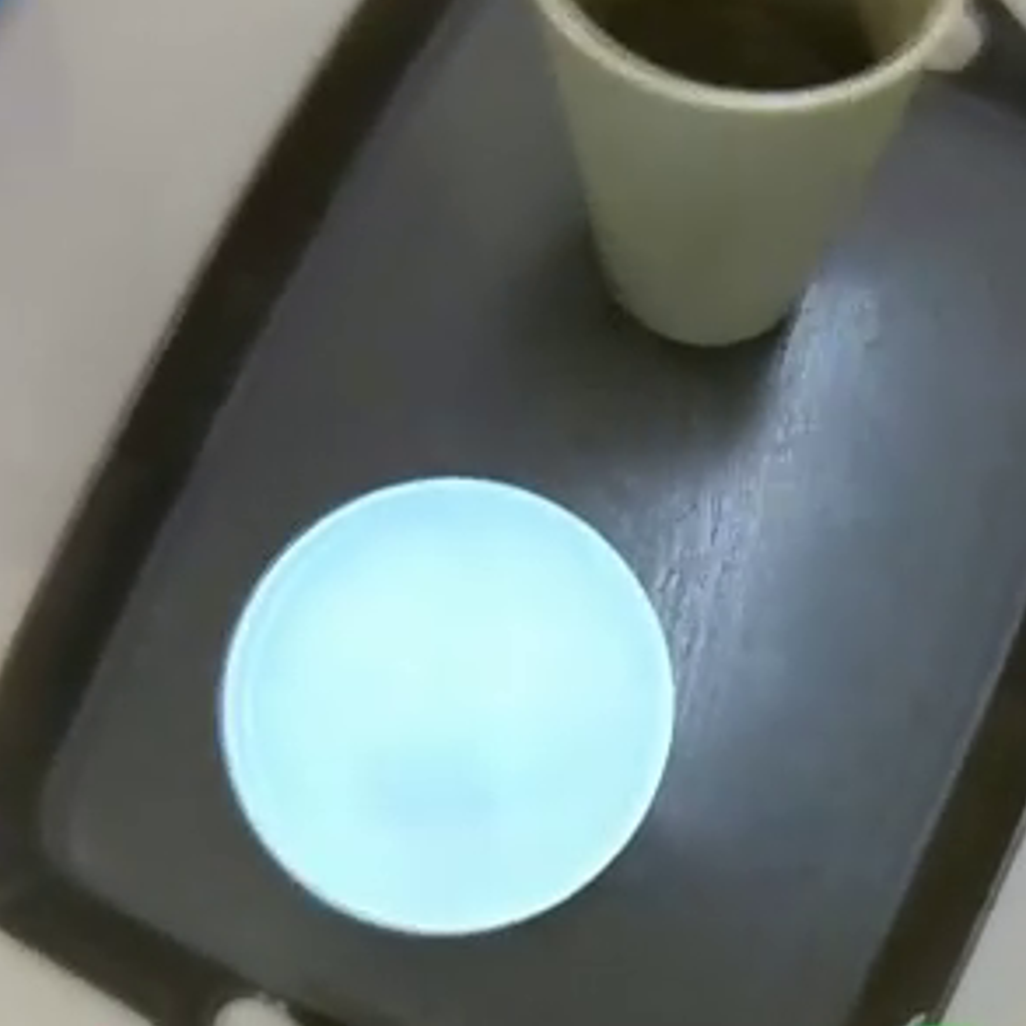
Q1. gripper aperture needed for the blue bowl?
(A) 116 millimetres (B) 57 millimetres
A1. A

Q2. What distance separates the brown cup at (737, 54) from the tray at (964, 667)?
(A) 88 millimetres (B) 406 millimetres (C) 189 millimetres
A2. C

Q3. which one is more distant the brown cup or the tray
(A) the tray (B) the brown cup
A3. A

